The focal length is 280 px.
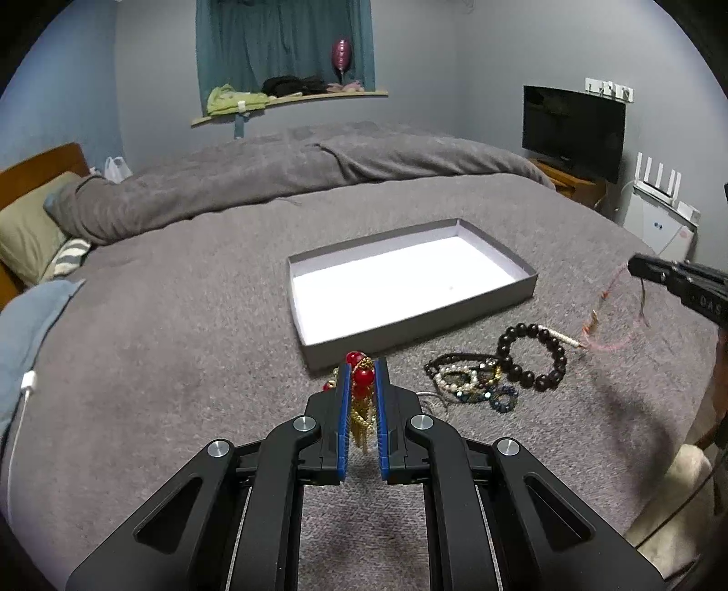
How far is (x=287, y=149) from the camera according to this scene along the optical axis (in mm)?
823

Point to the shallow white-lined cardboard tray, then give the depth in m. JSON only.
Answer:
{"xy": [419, 325], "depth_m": 0.273}

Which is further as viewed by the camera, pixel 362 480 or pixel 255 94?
pixel 255 94

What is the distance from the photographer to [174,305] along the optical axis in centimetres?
37.1

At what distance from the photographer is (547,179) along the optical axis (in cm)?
86.1

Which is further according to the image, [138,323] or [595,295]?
[138,323]

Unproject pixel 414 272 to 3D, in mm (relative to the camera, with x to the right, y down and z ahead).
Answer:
(71, -40, 389)

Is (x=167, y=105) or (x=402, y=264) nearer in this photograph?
(x=402, y=264)

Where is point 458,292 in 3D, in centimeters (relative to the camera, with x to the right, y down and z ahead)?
(12.1, -1.0, 34.4)

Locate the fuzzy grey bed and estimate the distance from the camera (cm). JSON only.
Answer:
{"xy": [182, 364], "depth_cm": 28.0}

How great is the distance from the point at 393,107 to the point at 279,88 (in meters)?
0.98

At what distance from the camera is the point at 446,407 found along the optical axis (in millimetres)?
221

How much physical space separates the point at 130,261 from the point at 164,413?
528mm

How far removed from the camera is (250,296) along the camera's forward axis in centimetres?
37.8

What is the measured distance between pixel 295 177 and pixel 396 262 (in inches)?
19.07

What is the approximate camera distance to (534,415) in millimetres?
195

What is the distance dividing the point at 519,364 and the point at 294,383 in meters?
0.23

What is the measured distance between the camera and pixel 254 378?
26.7cm

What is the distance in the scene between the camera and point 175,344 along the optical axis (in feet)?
1.00
